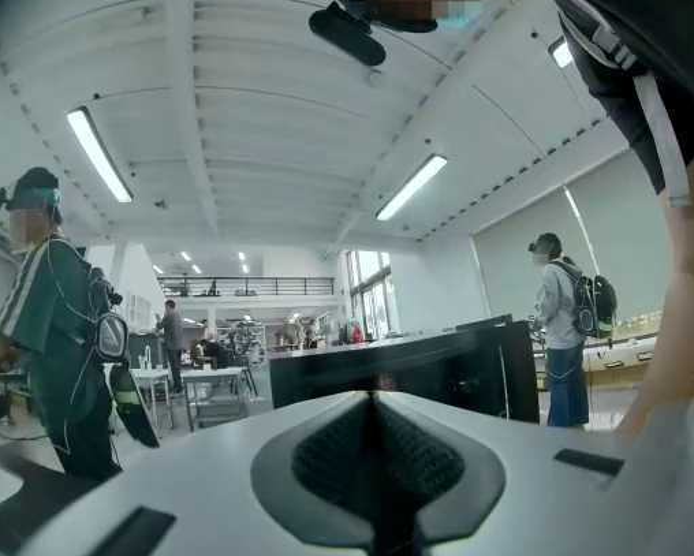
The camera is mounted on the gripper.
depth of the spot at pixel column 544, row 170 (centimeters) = 211
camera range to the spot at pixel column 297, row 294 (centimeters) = 445
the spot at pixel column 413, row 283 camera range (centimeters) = 485
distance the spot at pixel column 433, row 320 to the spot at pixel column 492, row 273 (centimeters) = 166
